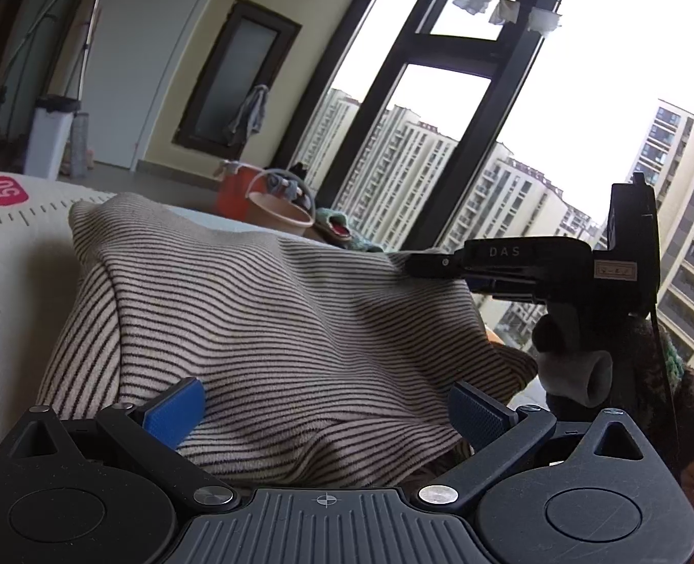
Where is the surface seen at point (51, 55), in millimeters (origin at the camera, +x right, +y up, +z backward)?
(-1507, 1208, -1267)

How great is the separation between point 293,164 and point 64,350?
2256mm

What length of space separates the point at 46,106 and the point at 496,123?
1695mm

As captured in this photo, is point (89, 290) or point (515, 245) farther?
point (515, 245)

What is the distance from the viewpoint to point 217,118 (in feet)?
6.644

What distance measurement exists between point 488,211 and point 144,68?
186.1 cm

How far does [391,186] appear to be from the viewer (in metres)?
1.529

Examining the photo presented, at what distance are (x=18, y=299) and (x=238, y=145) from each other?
223.1 centimetres

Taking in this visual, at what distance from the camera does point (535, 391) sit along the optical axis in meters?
0.373

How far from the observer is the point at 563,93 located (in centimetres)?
98.1

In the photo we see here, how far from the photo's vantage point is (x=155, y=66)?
5.422ft

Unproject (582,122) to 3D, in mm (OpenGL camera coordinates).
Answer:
(734, 495, -942)

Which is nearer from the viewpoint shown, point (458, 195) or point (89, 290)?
point (89, 290)

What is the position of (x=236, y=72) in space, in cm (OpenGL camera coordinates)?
(-62.7, 122.6, -192.3)

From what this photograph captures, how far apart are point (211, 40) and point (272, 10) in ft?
1.300

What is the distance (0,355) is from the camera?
0.114 meters

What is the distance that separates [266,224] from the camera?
1.437m

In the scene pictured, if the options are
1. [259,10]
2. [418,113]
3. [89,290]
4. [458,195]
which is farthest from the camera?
[259,10]

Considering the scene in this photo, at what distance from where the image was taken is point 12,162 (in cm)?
116.3

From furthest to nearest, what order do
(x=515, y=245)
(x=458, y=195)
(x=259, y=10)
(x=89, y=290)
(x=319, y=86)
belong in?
(x=319, y=86)
(x=259, y=10)
(x=458, y=195)
(x=515, y=245)
(x=89, y=290)

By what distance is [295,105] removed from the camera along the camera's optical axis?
2178 mm

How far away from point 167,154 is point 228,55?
687mm
